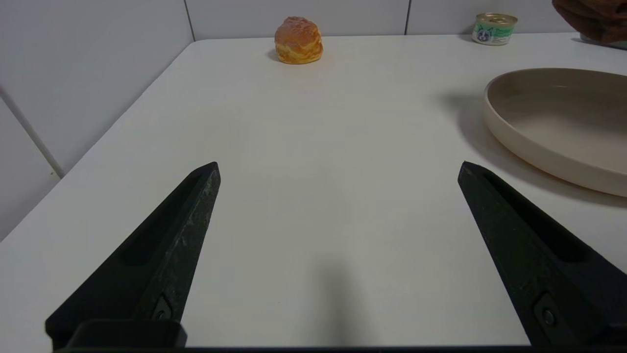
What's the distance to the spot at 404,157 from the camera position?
32.6 centimeters
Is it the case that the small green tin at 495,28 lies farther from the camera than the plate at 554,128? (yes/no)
yes
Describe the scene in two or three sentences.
A white surface is seen from between two dark gripper fingers. A golden-brown pastry-like item and a small can sit near the back, with a shallow beige dish on the right. Pale panels line the back and left side, and part of a brown object shows in the top right corner.
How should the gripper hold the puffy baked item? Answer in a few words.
Gently, without squeezing hard.
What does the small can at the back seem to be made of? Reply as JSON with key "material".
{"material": "metal"}
